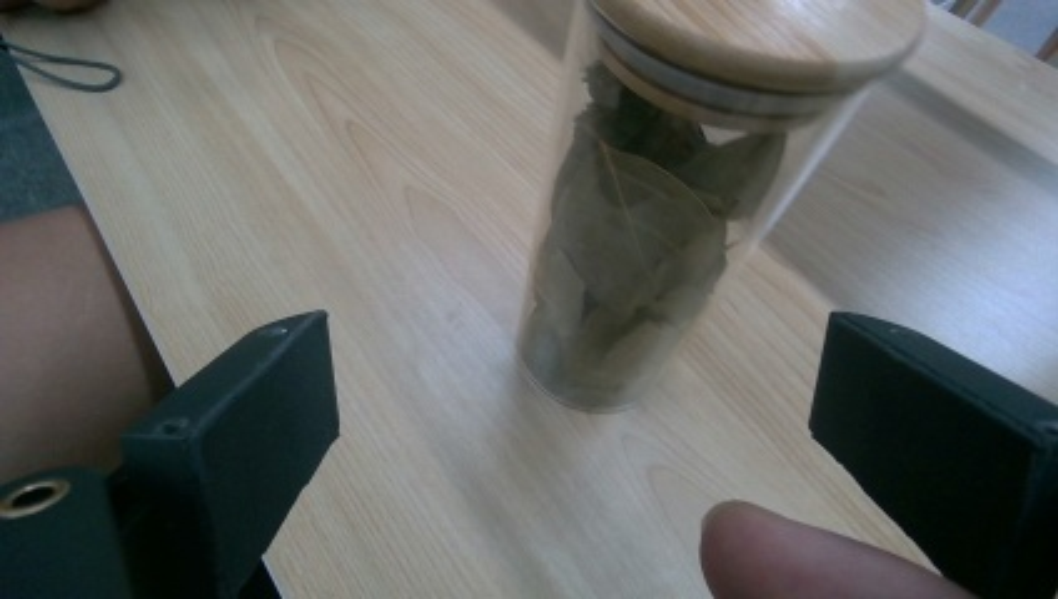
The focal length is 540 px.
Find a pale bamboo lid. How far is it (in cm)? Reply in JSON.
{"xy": [799, 46], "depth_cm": 10.2}
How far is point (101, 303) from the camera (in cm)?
26.7
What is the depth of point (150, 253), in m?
0.279
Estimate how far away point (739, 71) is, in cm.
10.5
